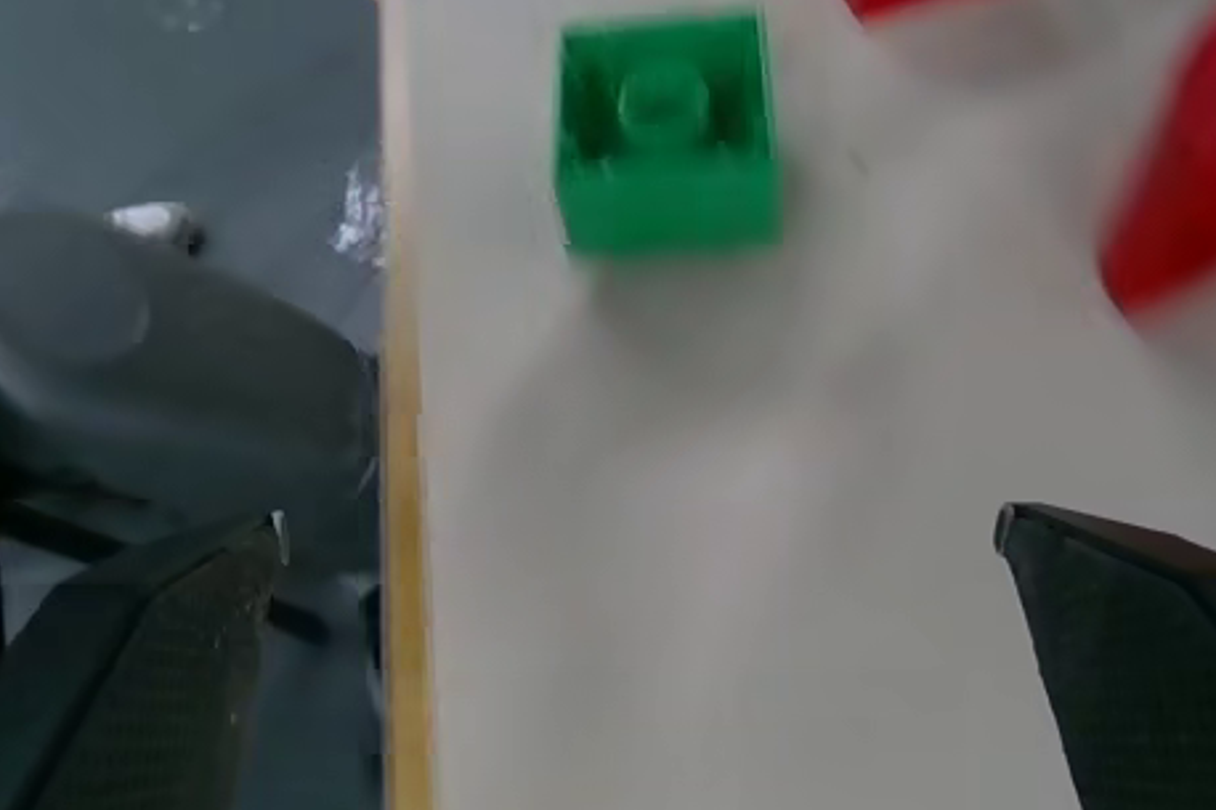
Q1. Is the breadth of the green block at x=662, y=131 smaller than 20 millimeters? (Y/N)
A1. N

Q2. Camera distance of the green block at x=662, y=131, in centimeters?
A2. 16.2 centimeters

